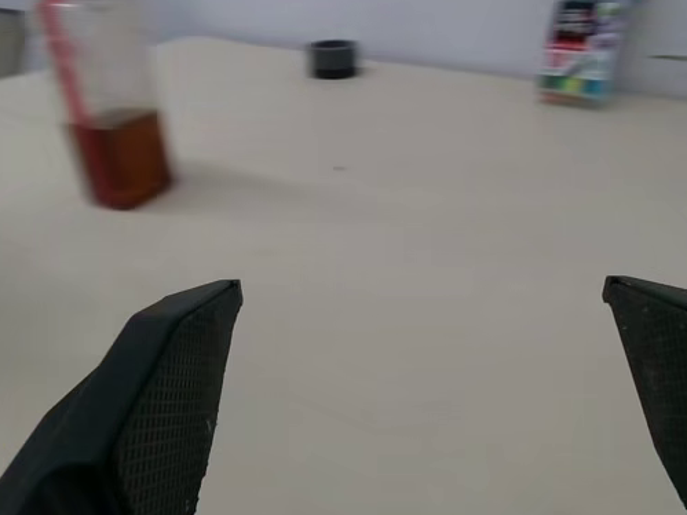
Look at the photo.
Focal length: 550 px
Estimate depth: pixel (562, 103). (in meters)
0.57
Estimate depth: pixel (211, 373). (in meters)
0.09
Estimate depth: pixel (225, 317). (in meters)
0.10
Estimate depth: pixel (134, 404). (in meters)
0.06
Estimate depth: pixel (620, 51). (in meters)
0.59
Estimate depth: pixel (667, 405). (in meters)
0.08
